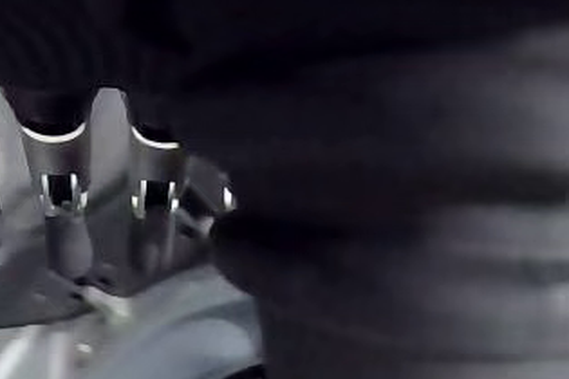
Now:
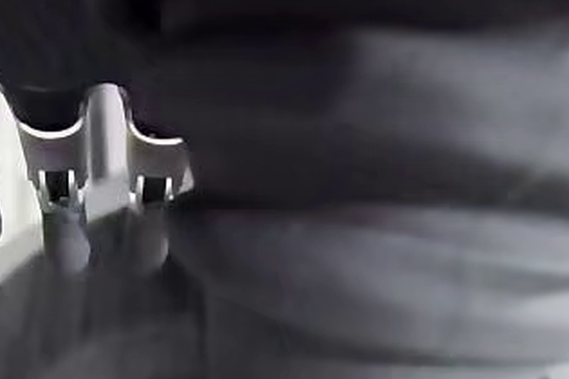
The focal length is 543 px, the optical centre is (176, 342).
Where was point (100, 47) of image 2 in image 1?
on the gripper
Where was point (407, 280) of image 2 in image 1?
moved
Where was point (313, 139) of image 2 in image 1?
on the gripper
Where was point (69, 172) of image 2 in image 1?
on the gripper
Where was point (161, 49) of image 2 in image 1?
on the gripper
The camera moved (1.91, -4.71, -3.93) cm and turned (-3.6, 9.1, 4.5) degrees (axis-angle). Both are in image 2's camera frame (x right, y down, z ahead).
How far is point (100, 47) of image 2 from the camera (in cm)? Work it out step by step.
In image 1: it moves with the camera, so can't triangulate
Estimated depth ≈ 6.5 cm
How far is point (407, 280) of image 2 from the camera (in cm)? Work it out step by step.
In image 1: it moved, so can't triangulate
Estimated depth ≈ 5.0 cm
